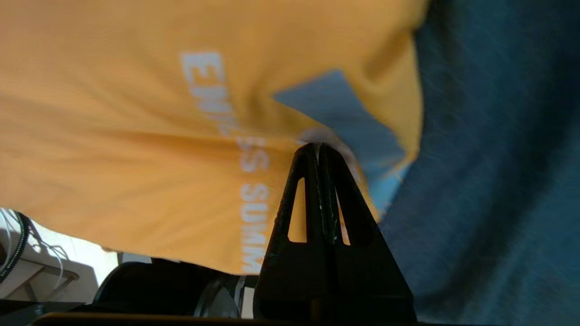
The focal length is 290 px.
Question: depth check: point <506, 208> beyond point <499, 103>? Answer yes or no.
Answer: yes

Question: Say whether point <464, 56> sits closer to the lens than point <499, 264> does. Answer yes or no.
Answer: yes

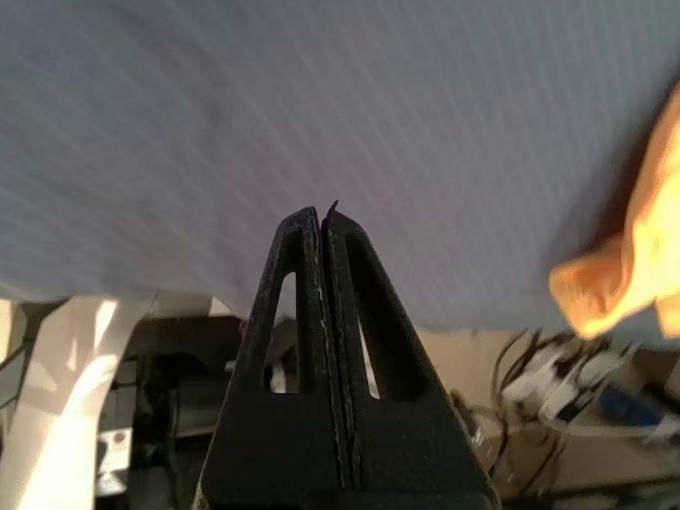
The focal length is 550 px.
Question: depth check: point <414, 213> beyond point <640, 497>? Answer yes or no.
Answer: no

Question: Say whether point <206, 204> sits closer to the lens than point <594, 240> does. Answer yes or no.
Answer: yes

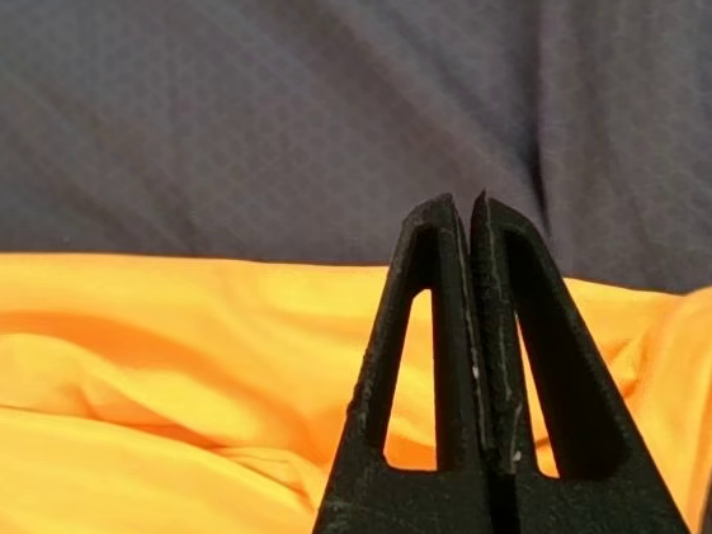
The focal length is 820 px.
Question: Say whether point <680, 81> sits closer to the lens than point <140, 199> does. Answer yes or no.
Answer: yes

